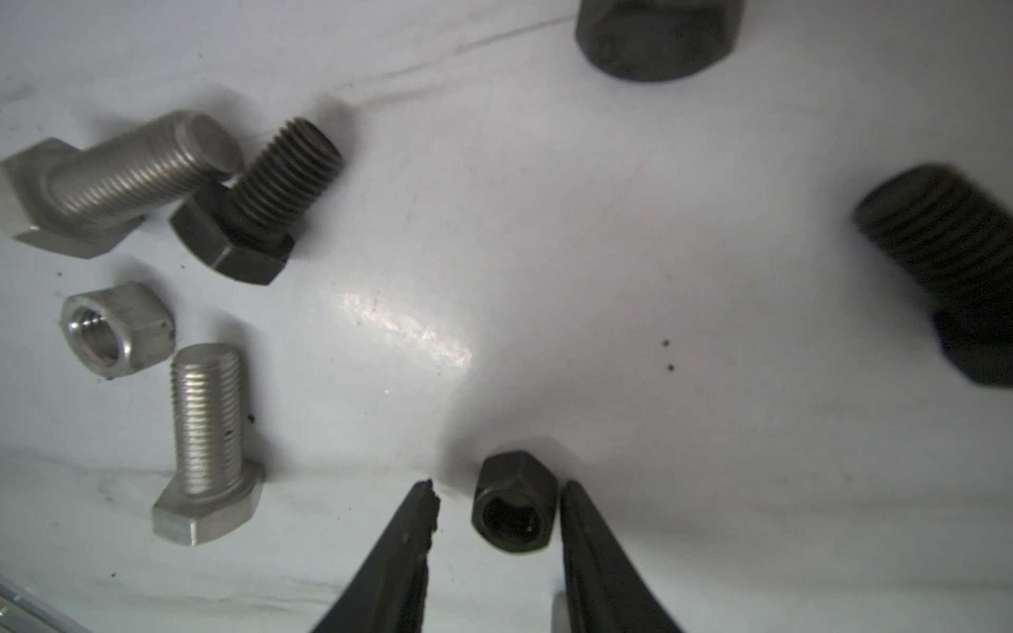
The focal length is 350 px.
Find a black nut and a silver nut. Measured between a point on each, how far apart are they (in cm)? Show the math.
Black nut: pixel (518, 486), depth ≈ 8.5 cm
Silver nut: pixel (117, 326), depth ≈ 9.7 cm
Difference across the image ≈ 11.4 cm
Depth difference = 9.7 - 8.5 = 1.2 cm
Straight-line distance = sqrt(difference across the image^2 + depth difference^2) = sqrt(11.4^2 + 1.2^2) = 11.5 cm
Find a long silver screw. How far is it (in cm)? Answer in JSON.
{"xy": [209, 499], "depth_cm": 10.1}
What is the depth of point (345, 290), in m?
0.093
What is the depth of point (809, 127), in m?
0.064
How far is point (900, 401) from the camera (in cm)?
7.4
